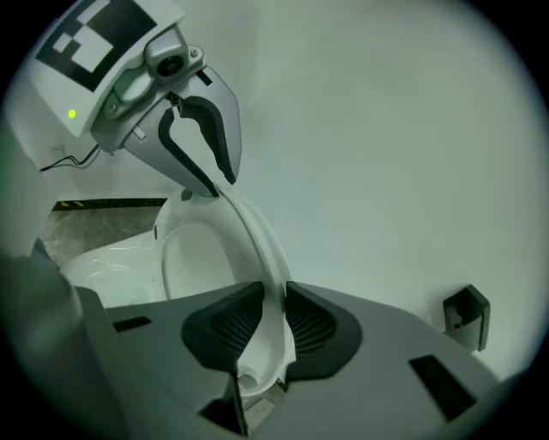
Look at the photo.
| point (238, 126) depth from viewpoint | 10.6 centimetres |
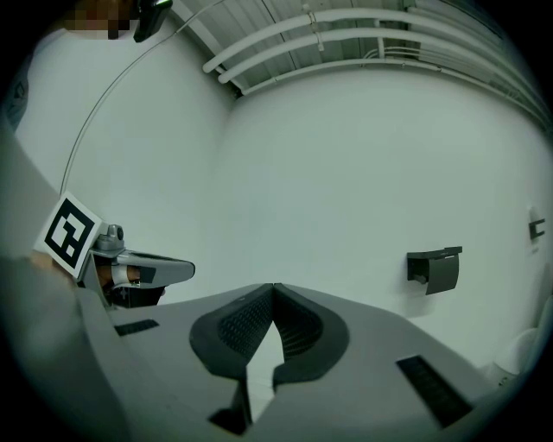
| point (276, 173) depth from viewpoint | 63.9 centimetres |
